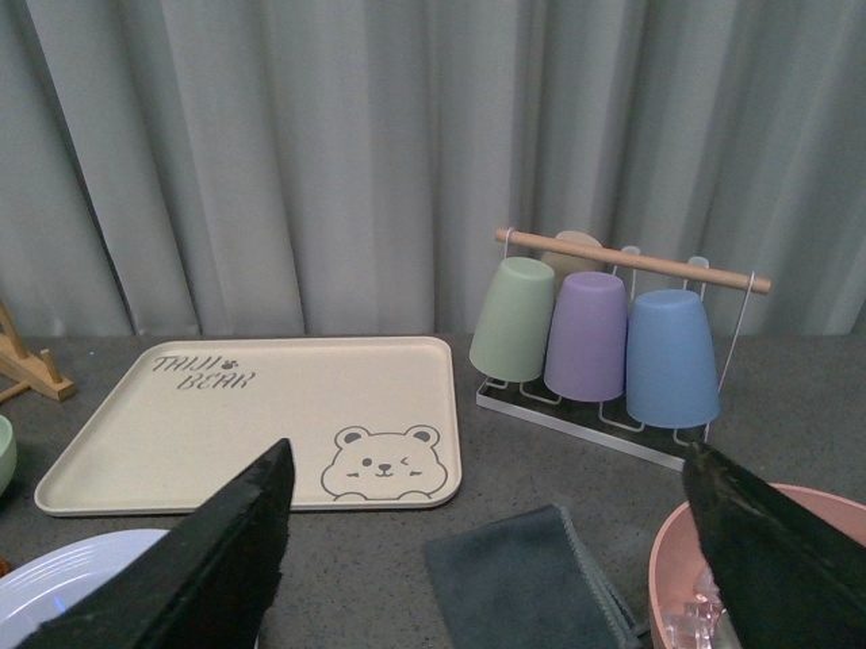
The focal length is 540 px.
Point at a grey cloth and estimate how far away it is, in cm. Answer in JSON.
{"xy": [521, 579], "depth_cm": 39.5}
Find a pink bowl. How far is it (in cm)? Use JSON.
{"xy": [677, 568], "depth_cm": 34.5}
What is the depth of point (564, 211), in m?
0.671
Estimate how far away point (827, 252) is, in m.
0.687
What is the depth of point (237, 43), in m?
0.539
